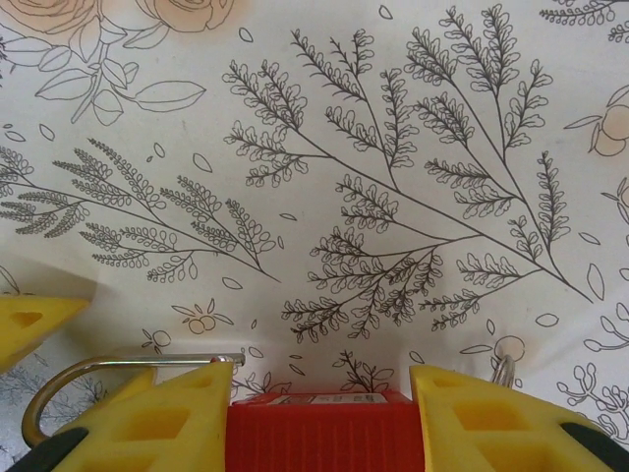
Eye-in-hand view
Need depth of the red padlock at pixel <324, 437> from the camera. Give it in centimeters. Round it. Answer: approximately 8 centimeters
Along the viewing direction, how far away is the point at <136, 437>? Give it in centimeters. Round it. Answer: approximately 7 centimeters
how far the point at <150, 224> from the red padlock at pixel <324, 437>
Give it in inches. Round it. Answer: approximately 3 inches
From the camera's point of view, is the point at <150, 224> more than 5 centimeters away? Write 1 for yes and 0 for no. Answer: 1
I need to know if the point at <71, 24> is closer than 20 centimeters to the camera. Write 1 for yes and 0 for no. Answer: 1
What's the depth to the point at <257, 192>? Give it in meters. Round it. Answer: approximately 0.11 meters
